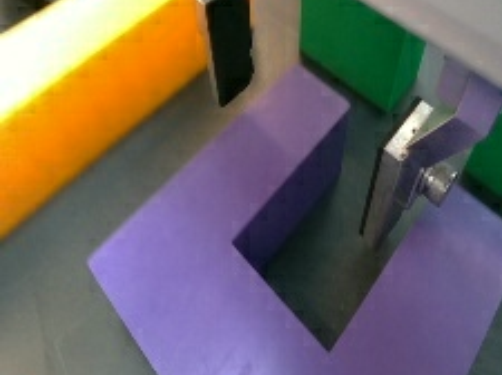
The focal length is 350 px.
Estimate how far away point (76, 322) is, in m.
0.132
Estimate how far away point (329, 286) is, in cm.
13.7
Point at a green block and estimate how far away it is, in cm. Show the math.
Location: (364, 50)
Opposite edges: (301, 10), (414, 82)
Apparent size = √((414 − 301)² + (82 − 10)²) = 134 px
True size ≈ 6.6 cm
Distance = focal length × true size / apparent size = 350 × 6.6 / 134 = 17.2 cm
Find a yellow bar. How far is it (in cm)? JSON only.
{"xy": [79, 74], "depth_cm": 14.3}
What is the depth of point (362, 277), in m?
0.138
